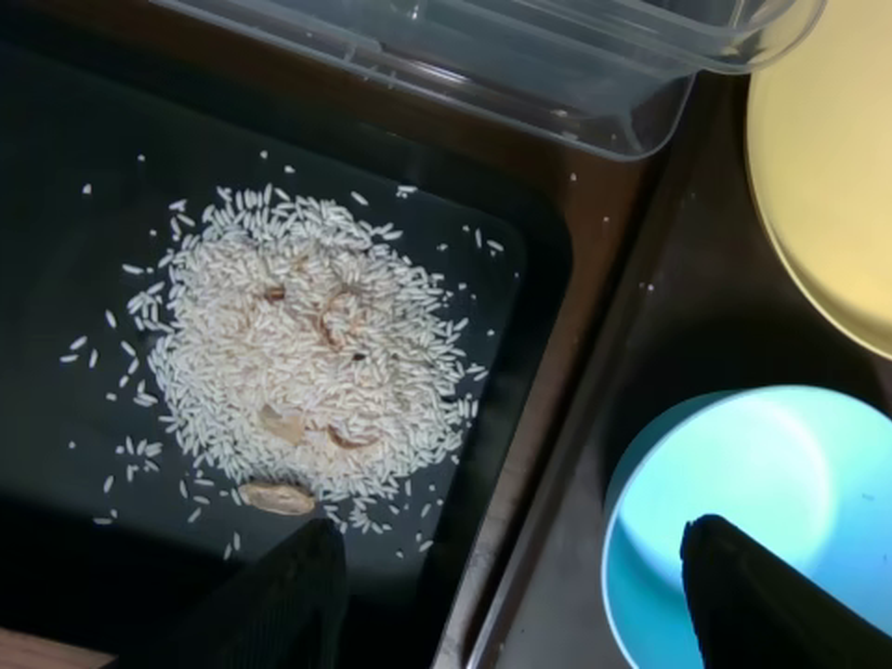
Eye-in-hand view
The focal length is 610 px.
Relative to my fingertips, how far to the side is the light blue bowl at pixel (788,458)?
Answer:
Roughly 11.3 cm right for the light blue bowl.
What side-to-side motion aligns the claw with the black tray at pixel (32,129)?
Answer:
Around 16.6 cm left.
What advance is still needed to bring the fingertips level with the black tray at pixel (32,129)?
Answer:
14.8 cm more.
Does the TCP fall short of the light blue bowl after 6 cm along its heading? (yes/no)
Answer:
Yes
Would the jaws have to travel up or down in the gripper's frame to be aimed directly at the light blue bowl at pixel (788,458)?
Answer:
The gripper should go down.
